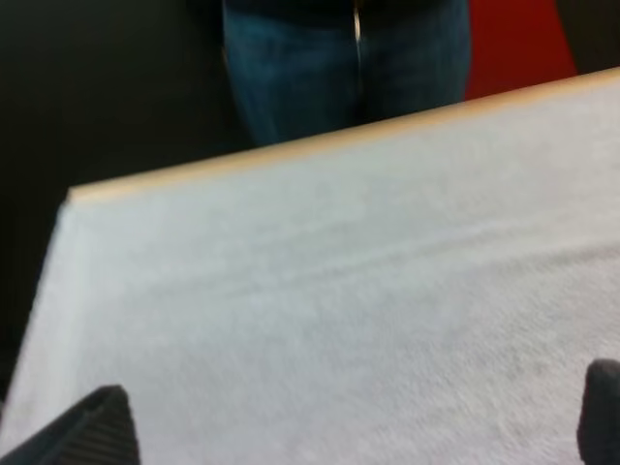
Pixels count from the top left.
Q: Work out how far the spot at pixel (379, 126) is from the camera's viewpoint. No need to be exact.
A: 765 mm
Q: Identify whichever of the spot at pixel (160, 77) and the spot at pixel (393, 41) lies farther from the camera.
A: the spot at pixel (160, 77)
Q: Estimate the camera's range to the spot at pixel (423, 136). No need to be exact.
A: 733 mm
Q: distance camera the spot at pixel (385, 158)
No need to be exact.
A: 708 mm
